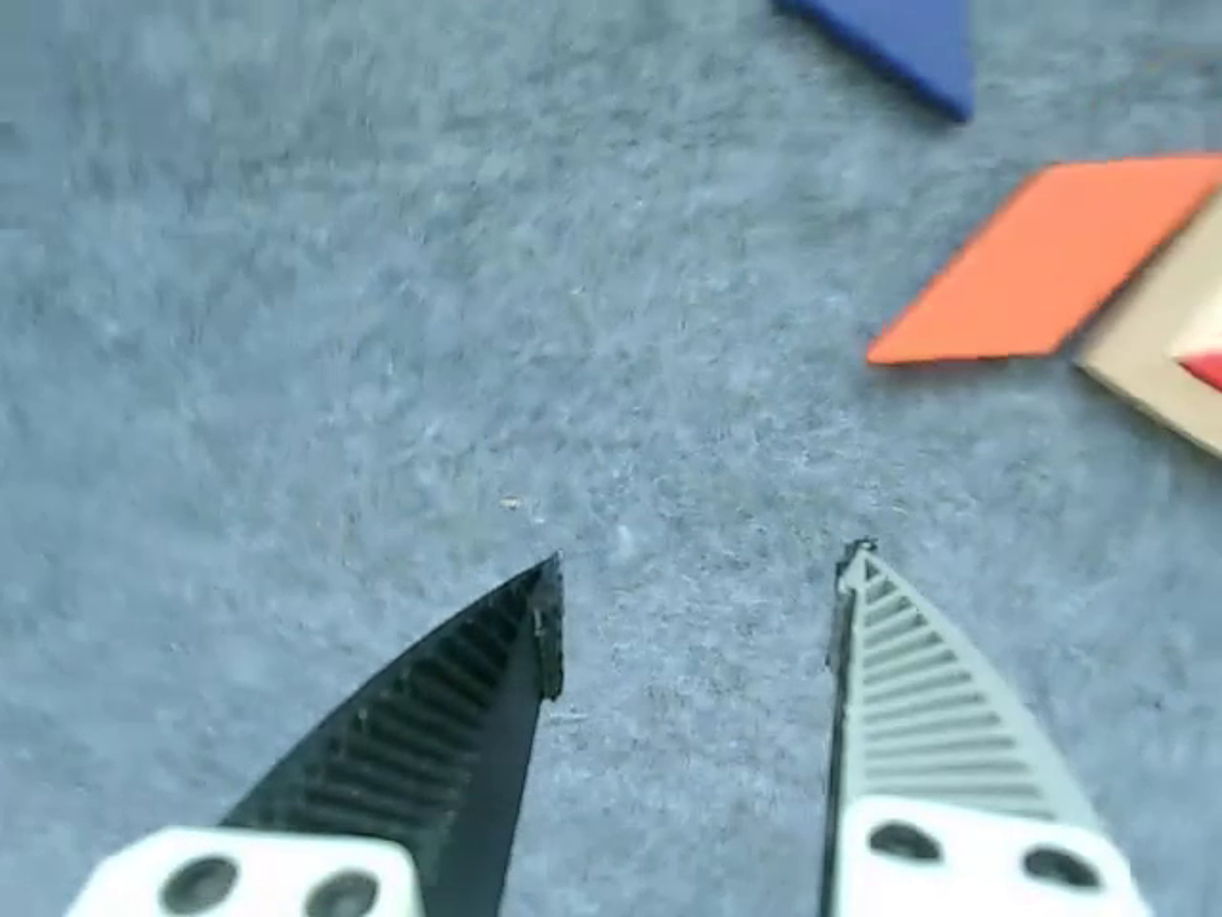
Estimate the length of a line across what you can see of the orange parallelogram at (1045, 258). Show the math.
Physical size ≈ 2.6 cm
Edge pixels: (998, 210), (1094, 308)
Size in pixels = √((1094 − 998)² + (308 − 210)²) = 137 px
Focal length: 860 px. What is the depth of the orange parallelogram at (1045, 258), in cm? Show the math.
Depth = focal length × physical size ÷ size in pixels = 860 × 2.6 ÷ 137 = 16.3 cm
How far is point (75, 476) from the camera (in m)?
0.211
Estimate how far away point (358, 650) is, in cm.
21.0
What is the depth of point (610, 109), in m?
0.178
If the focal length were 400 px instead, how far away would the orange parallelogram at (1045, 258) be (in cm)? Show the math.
Depth = focal length × physical size ÷ size in pixels = 400 × 2.6 ÷ 137 = 7.6 cm
